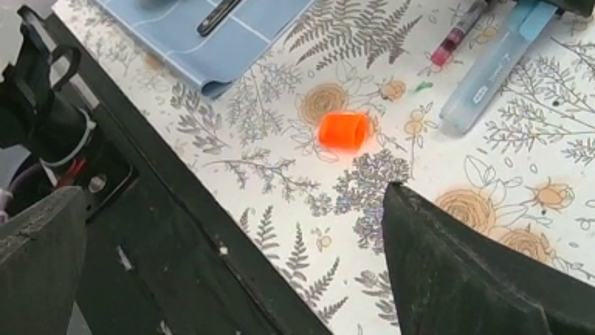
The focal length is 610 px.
**Question:** For reaching the bright orange cap at x=344, y=131, does the light blue pen at x=530, y=14 go up or down in the picture?
**Answer:** Down

**Question:** If the red pen at x=479, y=6 were picked up and set down at the bright orange cap at x=344, y=131, which way would it have moved across the image: left or right?
**Answer:** Left

**Question:** From the camera's view, does the light blue pen at x=530, y=14 sit to the right or to the left of the bright orange cap at x=344, y=131?
**Answer:** Right

